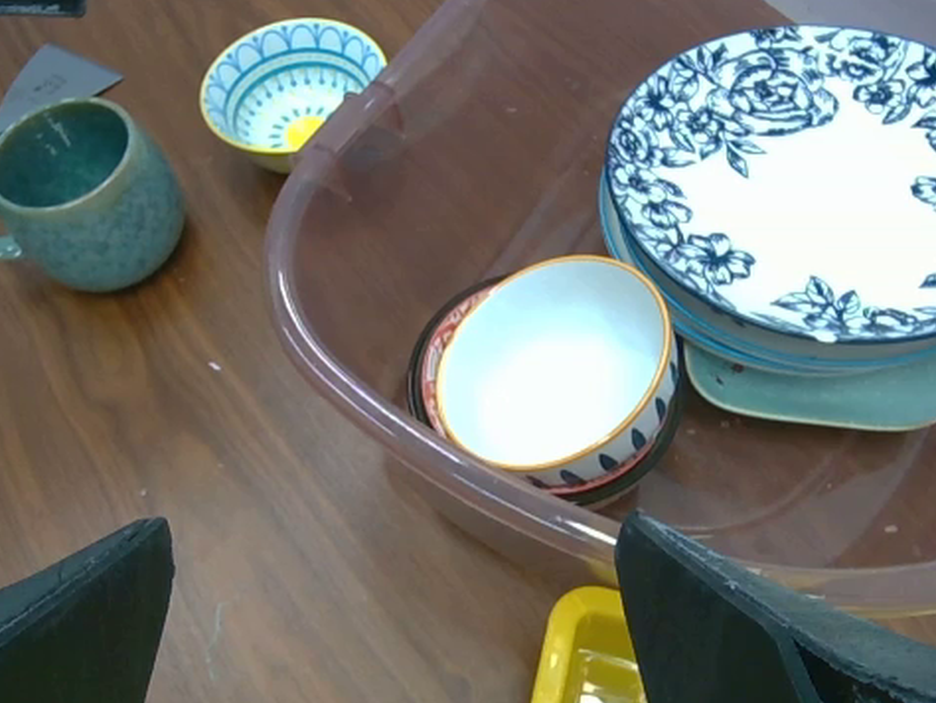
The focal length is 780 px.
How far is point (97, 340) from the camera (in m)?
0.496
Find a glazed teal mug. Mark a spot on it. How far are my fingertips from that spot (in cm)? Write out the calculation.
Where the fingertips would meet: at (391, 534), depth ≈ 14.9 cm
Glazed teal mug: at (70, 212), depth ≈ 43.5 cm
Ahead = object depth − fingertip depth = 43.5 − 14.9 = 28.6 cm
Right of the fingertips ≈ -18.4 cm
Down from the fingertips ≈ -14.6 cm
Straight-line distance = √(ahead² + right² + down²) = √(28.6² + (-18.4)² + (-14.6)²) = 37.0 cm
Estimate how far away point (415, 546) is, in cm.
41.5
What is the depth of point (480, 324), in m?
0.378
